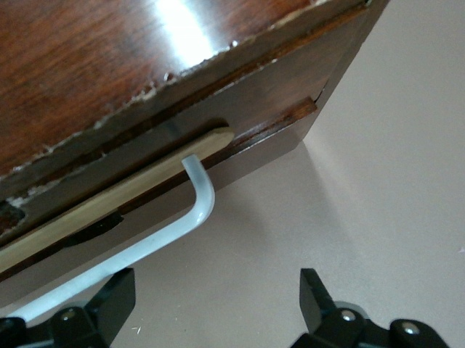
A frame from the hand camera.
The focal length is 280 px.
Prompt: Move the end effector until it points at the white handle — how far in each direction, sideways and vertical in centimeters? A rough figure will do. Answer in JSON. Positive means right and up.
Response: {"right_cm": 0, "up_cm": 5}

